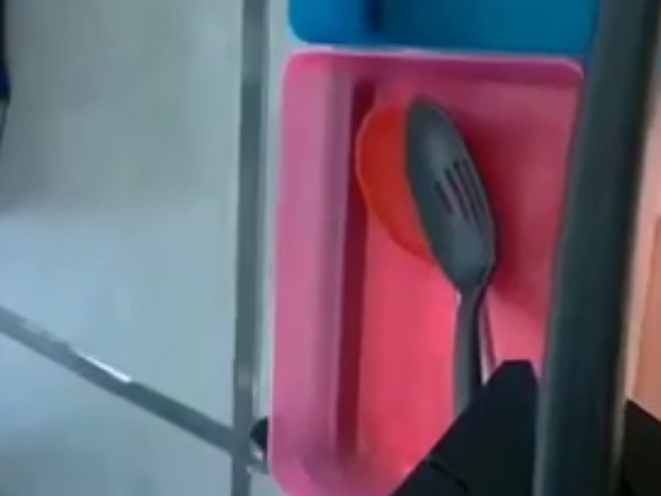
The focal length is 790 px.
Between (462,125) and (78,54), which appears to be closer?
(462,125)

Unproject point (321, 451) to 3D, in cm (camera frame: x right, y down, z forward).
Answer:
(-0.4, 12.6, 49.5)

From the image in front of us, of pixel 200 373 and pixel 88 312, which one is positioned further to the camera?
pixel 88 312

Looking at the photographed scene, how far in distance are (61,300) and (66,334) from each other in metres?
0.11

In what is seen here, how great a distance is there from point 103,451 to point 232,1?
1.41 meters

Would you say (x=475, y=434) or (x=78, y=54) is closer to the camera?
(x=475, y=434)

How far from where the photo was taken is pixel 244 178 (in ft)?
6.42

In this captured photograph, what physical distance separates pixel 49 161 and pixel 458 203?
2375 millimetres

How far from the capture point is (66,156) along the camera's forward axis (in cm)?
251.3

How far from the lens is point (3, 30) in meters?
2.66

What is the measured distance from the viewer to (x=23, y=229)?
2.74 m

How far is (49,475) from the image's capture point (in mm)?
2782

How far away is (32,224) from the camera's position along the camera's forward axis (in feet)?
8.86

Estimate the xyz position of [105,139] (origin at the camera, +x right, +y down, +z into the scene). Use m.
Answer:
(-0.616, -0.304, 2.360)

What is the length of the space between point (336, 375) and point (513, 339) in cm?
12.7

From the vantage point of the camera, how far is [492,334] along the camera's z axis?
0.42m

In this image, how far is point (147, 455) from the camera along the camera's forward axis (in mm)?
2363

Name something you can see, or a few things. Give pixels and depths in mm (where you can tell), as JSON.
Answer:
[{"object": "slotted spoon", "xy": [453, 212], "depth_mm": 399}, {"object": "red spatula", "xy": [387, 178], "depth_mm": 436}, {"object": "dark shaft", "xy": [623, 154]}]
